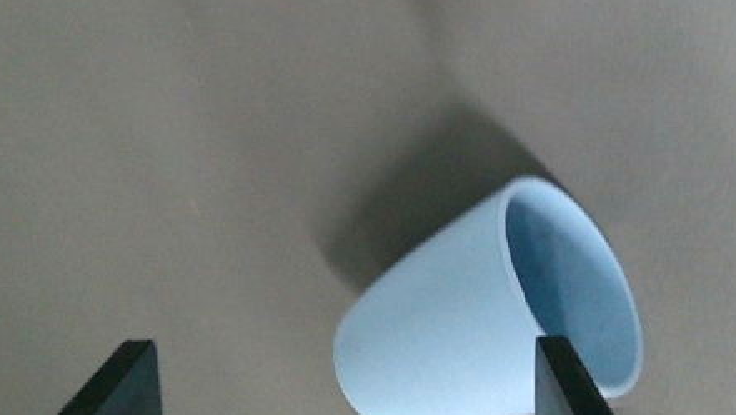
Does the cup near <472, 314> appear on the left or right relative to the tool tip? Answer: Right.
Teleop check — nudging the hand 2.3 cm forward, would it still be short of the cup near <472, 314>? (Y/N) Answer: Y
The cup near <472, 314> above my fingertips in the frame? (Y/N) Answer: Y.
